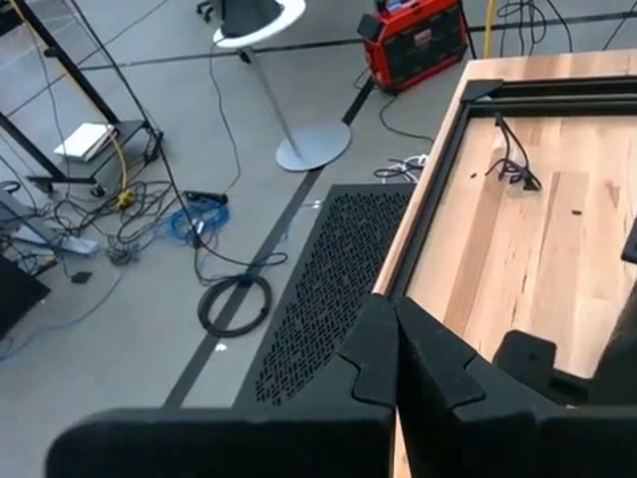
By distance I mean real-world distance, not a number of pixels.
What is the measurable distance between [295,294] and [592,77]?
24.87 inches

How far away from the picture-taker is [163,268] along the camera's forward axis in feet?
6.503

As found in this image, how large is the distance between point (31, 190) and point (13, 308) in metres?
0.953

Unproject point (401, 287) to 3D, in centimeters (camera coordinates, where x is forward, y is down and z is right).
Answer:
(51.3, 5.9, 10.1)

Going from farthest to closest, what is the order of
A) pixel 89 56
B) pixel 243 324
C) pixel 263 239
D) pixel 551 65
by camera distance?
pixel 89 56
pixel 263 239
pixel 243 324
pixel 551 65

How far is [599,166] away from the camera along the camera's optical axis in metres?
0.535

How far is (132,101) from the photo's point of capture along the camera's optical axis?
3360mm

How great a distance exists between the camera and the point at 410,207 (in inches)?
23.20

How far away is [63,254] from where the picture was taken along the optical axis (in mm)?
2349

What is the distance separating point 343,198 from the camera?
3.233 feet

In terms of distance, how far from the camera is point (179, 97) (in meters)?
3.163

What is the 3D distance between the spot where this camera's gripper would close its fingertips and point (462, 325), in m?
0.388

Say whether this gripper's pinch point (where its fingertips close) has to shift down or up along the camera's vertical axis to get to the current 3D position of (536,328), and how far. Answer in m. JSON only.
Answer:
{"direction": "down", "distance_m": 0.074}

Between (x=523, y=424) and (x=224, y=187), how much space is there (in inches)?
89.02

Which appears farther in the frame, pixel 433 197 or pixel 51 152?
pixel 51 152

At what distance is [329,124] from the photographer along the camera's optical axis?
2.259 m

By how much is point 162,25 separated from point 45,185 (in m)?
2.337

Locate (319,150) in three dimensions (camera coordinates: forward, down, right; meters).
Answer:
(2.130, -0.434, 0.008)

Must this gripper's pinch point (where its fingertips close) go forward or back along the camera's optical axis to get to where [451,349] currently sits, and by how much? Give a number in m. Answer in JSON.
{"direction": "back", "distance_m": 0.036}

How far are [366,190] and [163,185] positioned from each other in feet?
5.846

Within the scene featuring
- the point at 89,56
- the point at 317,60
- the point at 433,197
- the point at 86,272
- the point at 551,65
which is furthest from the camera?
the point at 89,56

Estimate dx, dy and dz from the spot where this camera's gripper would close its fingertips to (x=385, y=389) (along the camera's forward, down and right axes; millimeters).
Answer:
(-48, 1, -11)

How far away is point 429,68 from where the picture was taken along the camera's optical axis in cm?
217.5

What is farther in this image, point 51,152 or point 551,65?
point 51,152

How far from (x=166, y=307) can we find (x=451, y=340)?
1868mm

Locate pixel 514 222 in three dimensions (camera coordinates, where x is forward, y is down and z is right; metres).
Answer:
(0.527, -0.021, 0.250)
